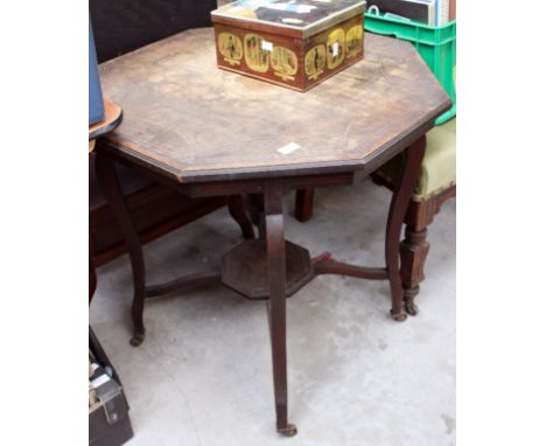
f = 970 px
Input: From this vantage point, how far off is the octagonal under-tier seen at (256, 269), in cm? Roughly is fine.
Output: 252 cm
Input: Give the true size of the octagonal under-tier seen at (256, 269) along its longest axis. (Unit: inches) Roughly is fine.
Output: 9 in
